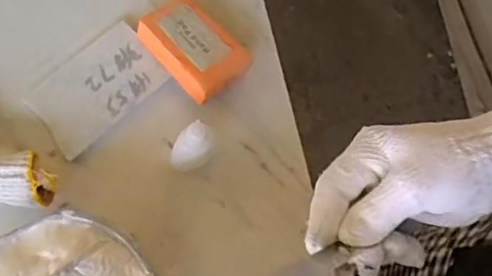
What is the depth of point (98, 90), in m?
0.506
